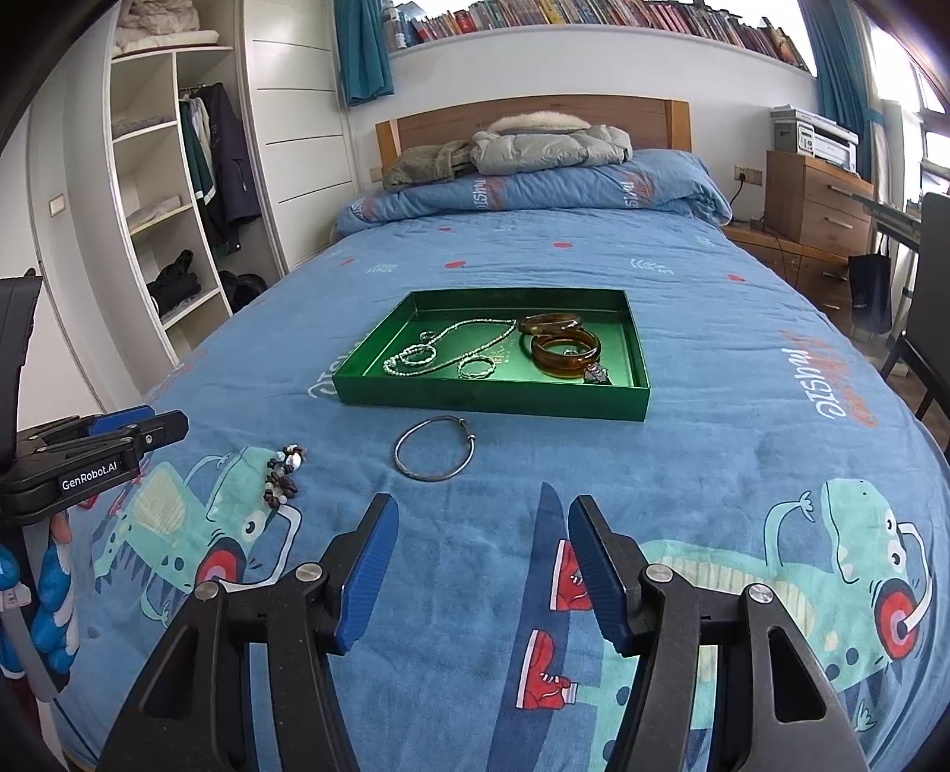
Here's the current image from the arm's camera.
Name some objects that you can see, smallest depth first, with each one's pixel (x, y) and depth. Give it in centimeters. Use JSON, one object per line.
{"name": "green tray", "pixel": [516, 386], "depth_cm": 30.3}
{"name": "brown bangle", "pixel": [554, 364], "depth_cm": 36.6}
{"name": "brown bangle", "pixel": [554, 323], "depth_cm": 38.3}
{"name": "silver necklace", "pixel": [411, 361], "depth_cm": 41.3}
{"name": "gray puffer jacket", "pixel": [493, 154], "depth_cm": 110.5}

